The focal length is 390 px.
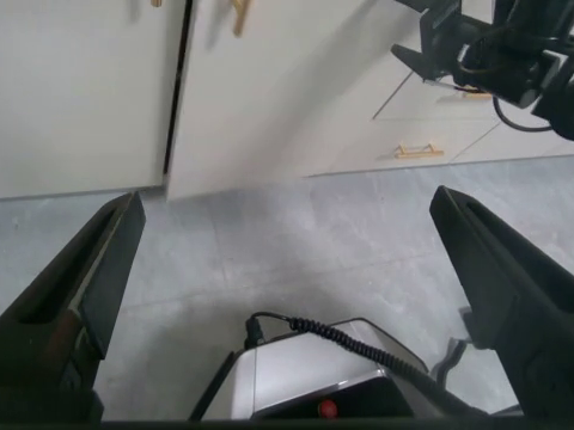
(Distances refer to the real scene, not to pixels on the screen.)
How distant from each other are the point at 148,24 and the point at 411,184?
3.079 feet

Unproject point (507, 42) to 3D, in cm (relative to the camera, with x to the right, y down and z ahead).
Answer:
(21.6, -16.9, 39.5)

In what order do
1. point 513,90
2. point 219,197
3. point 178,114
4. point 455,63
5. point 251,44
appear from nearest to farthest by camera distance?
point 513,90, point 455,63, point 251,44, point 178,114, point 219,197

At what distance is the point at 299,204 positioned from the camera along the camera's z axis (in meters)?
1.047

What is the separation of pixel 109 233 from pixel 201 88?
539 millimetres

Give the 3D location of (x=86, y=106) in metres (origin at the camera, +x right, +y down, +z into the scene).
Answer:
(-0.296, -0.160, 0.555)

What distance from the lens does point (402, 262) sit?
1.091m

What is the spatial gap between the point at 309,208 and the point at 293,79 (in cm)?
46.9

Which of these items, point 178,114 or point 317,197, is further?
point 317,197

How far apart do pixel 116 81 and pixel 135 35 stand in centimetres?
8.5

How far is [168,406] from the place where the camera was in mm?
748

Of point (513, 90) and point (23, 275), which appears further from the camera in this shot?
point (23, 275)

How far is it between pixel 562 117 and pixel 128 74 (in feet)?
1.681

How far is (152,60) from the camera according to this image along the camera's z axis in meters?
0.515

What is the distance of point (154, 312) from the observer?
0.811 m

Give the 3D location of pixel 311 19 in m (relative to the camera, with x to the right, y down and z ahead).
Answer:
(0.032, -0.265, 0.531)

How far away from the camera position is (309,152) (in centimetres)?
87.3

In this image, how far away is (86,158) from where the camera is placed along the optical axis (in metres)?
0.664

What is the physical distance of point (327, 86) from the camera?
0.675 meters

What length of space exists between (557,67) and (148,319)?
2.554 feet

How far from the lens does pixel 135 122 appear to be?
2.027ft

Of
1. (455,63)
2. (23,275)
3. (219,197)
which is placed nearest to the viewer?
(455,63)
